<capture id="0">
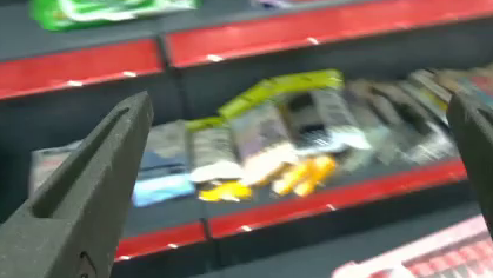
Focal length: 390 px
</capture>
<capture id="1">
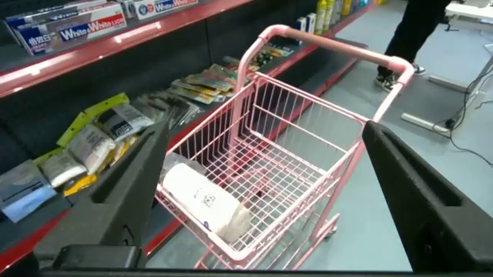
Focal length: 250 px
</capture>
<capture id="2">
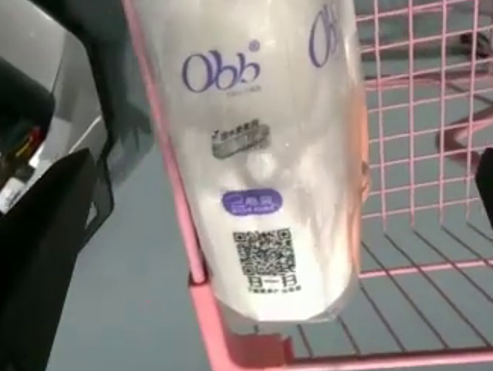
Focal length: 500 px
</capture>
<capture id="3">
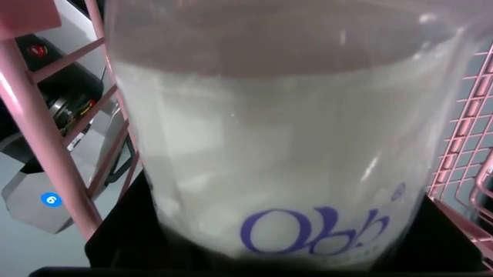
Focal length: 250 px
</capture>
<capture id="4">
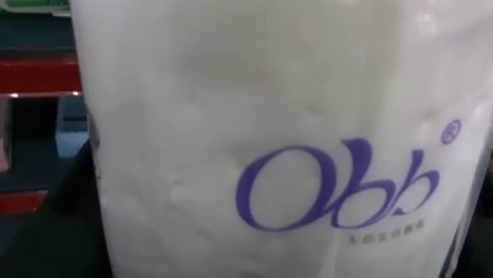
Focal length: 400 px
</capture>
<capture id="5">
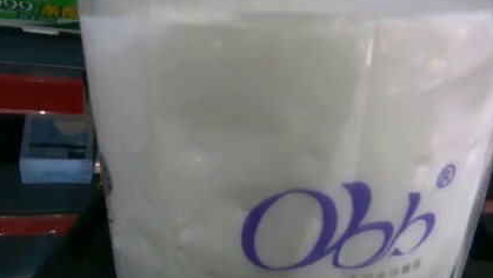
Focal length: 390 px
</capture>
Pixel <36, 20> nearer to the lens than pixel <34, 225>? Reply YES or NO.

YES

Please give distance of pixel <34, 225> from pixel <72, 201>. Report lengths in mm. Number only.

75

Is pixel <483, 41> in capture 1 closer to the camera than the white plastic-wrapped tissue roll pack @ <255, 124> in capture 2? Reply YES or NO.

NO

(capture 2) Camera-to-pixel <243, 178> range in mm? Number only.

203

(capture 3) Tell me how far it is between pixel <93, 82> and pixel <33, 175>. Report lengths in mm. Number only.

285

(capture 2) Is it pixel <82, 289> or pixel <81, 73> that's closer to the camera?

pixel <81, 73>

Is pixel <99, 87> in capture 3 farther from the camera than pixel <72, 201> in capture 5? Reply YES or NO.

NO

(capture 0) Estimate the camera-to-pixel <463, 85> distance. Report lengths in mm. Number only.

931

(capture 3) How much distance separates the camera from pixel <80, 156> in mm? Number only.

617

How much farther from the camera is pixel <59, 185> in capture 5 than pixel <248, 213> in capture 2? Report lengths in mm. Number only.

484

